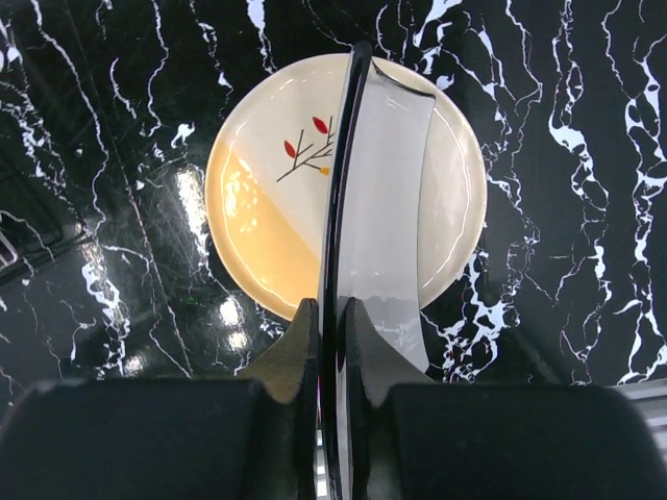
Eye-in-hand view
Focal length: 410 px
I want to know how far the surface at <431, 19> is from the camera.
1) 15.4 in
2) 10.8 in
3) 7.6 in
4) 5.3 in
2
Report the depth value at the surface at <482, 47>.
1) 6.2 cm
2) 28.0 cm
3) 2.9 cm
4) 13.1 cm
2
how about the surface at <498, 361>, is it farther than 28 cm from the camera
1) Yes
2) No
1
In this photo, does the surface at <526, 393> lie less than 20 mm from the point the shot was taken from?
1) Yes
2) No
2
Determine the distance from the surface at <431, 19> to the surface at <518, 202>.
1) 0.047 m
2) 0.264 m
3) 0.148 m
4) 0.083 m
3
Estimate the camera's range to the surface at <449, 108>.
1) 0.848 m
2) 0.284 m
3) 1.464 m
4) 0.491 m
2
